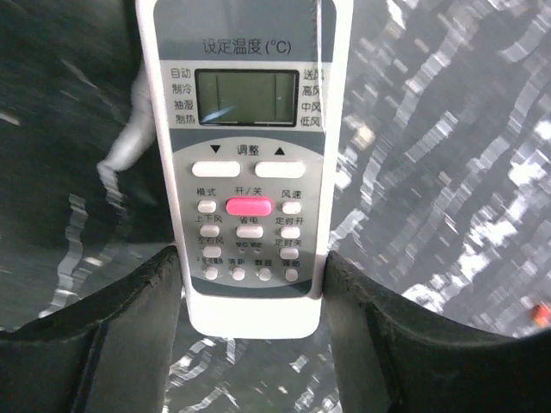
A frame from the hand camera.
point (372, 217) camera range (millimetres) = 198
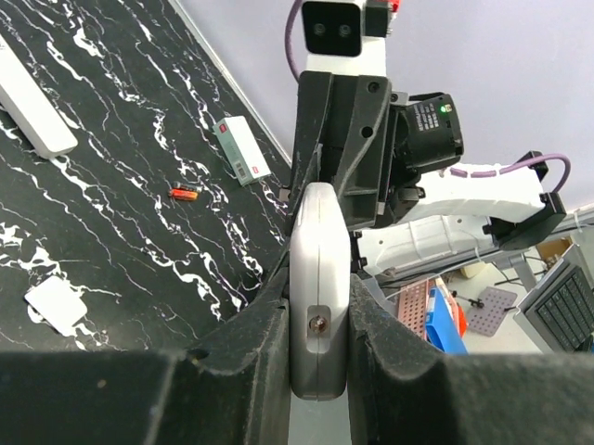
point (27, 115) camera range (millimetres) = 428
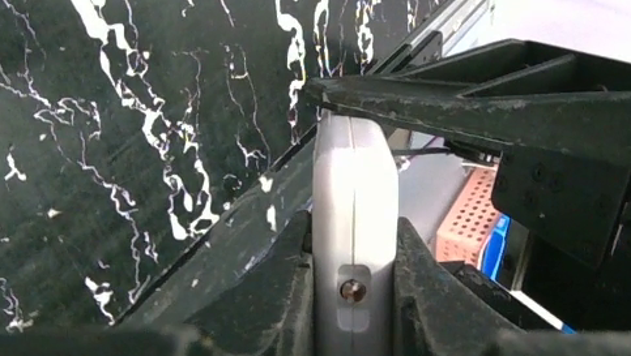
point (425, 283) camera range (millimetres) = 95
